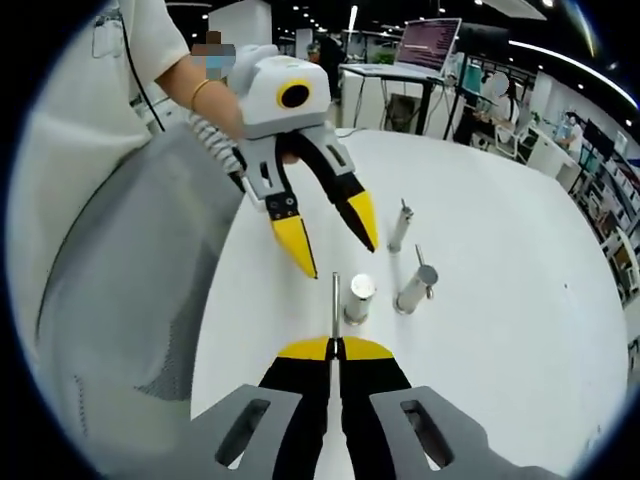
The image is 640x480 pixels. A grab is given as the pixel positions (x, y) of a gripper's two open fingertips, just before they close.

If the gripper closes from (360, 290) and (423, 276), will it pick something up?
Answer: No

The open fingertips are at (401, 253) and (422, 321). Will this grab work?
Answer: Yes

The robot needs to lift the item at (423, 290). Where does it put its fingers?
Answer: [[393, 290], [434, 288]]

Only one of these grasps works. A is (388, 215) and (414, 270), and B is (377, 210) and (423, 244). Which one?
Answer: B

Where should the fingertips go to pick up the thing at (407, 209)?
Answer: [[388, 233], [412, 230]]

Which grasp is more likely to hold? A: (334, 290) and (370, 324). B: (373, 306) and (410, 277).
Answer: A

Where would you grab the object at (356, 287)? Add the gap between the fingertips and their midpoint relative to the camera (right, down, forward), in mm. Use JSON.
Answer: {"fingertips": [[335, 294], [380, 310]], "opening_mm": 41, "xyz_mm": [24, 50, 175]}

